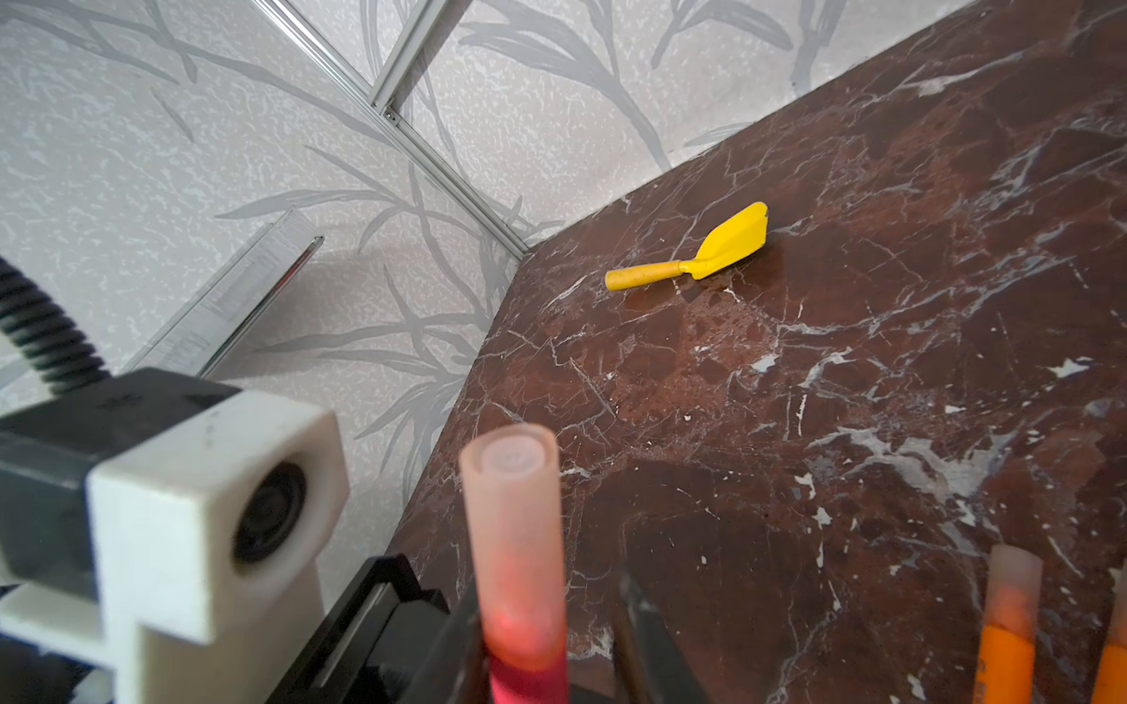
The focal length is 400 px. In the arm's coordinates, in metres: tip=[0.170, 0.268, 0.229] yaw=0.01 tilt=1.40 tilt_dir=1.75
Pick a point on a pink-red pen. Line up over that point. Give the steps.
Pink-red pen: at (527, 676)
Where the gripper would land: (544, 581)
Offset right in the image ~ 0.008 m, after correcting for the viewing angle (in raw pixels, the point is left of the landing spot)
Offset up in the image ~ -0.020 m
Image right, in the arm's axes = (cos(yaw), sin(yaw)) = (cos(0.01), sin(0.01)) = (1.000, 0.010)
Image up, in the arm's axes = (-sin(yaw), cos(yaw)) = (-0.010, 1.000)
Move = offset right * image right + offset up * image up = 0.008 * (1.000, 0.010) + (-0.020) * (-0.010, 1.000) = (0.008, -0.020) m
Target = tip + move = (0.170, 0.268) + (0.008, -0.020) = (0.178, 0.248) m
Length of the move = sqrt(0.008**2 + (-0.020)**2) = 0.022 m
Lined up to begin with (within 0.02 m)? 0.022 >= 0.02, so no
